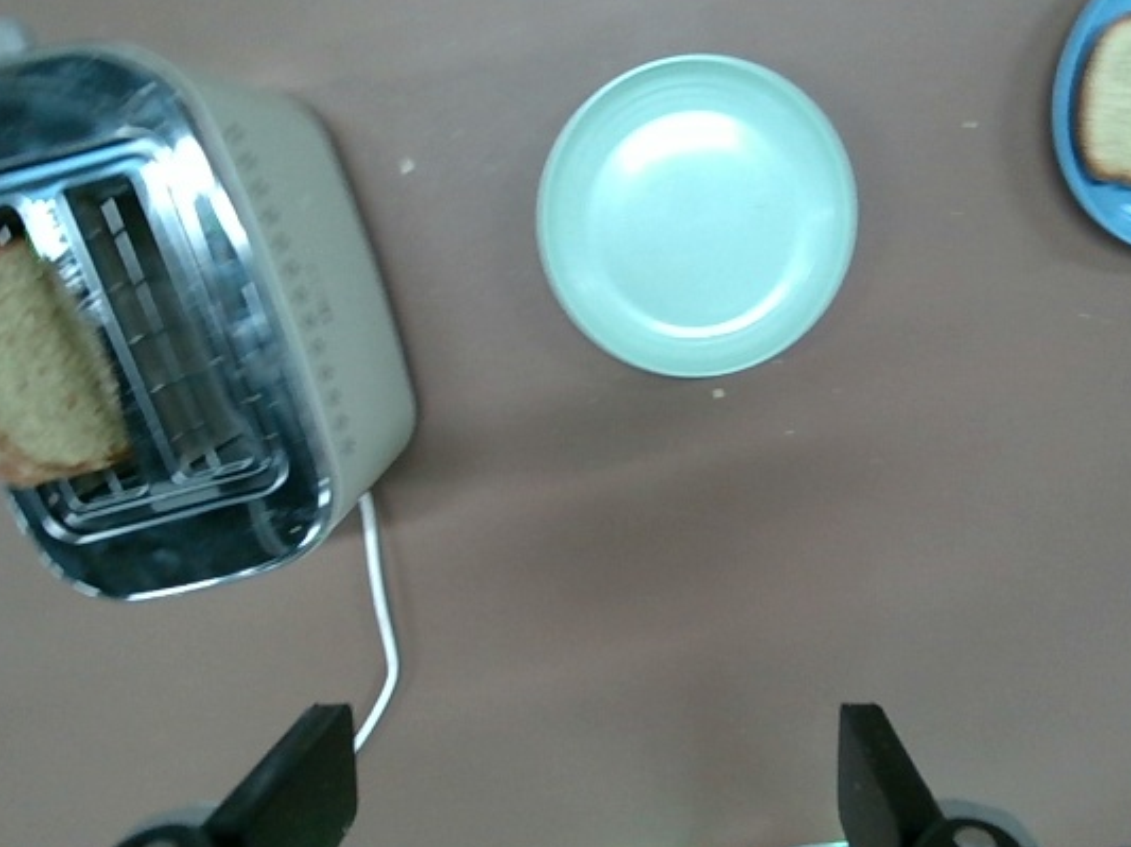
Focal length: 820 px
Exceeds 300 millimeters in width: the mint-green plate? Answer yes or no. no
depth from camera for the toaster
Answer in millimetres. 356 millimeters
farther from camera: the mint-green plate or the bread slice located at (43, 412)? the mint-green plate
